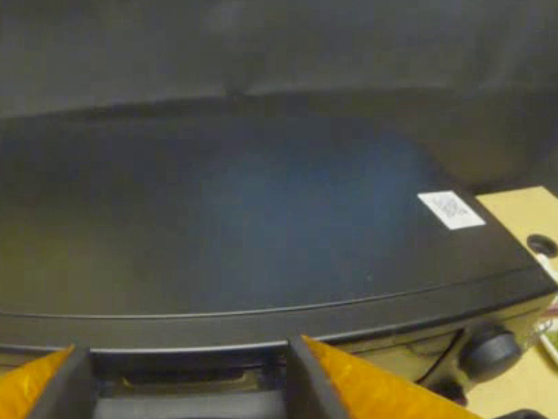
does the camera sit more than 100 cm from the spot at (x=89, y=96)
No.

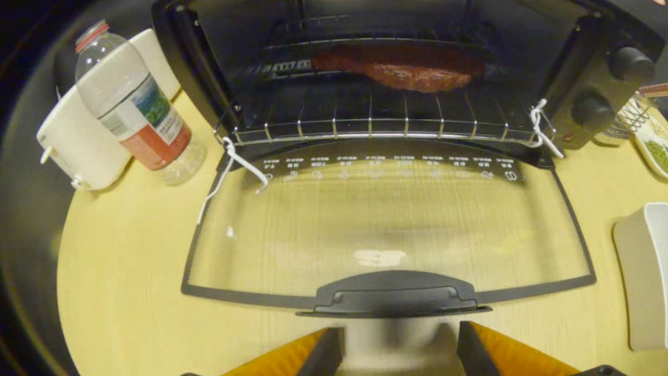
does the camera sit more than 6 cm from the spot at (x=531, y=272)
Yes.

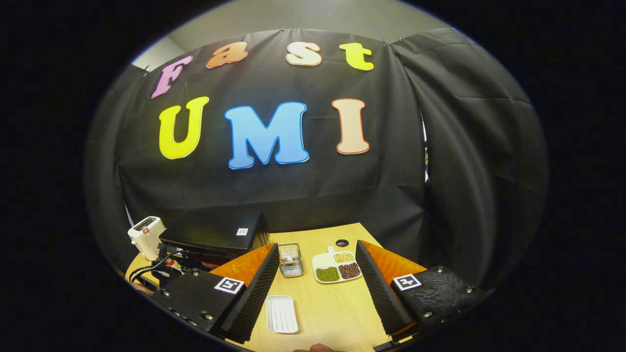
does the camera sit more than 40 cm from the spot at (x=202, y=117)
Yes.

